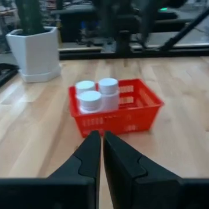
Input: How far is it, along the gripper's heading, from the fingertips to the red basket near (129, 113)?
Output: Approx. 0.188 m.
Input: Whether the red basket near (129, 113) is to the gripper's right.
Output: Yes.
